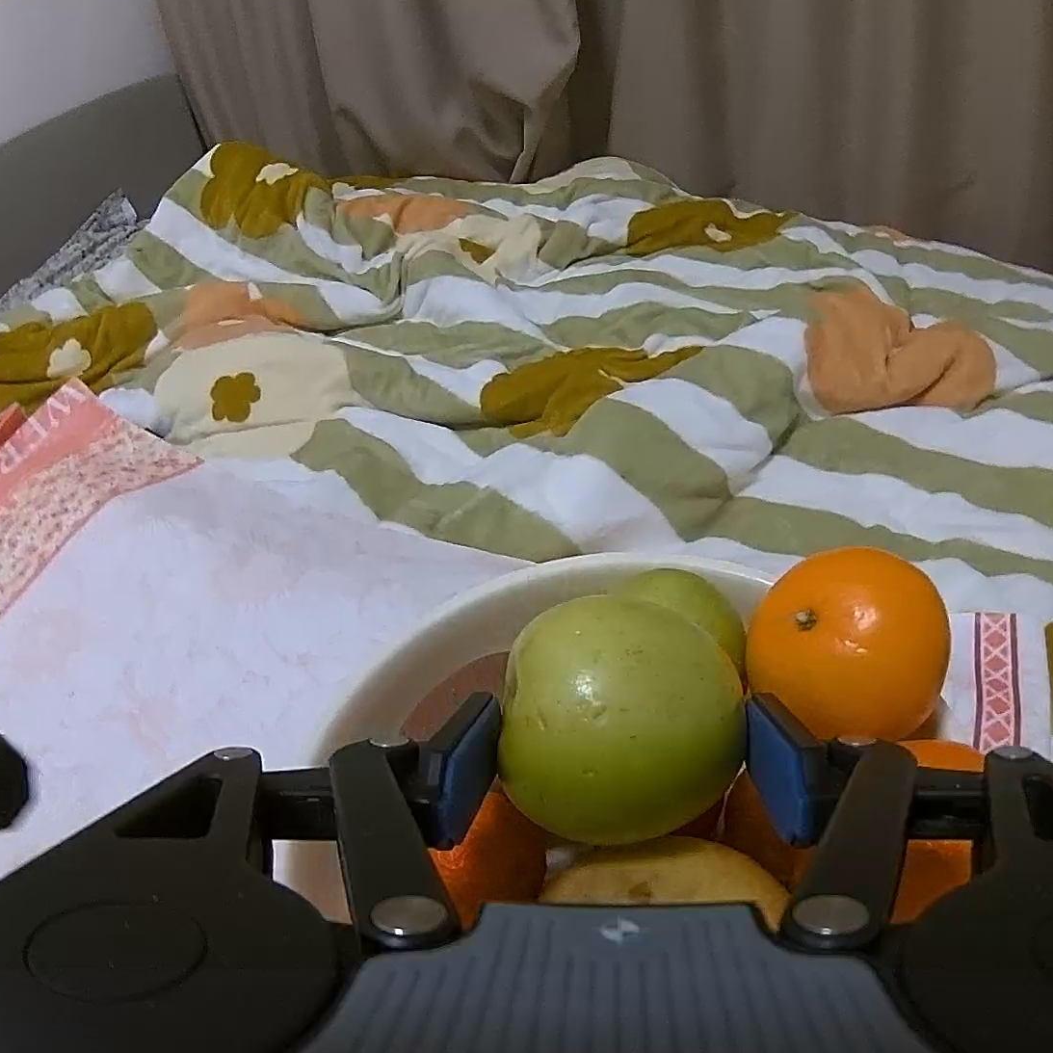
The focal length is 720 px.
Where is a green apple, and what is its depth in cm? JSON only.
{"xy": [619, 702], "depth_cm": 12.0}
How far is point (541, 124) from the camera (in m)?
1.12
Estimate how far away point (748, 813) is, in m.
0.18
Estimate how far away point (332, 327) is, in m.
0.88
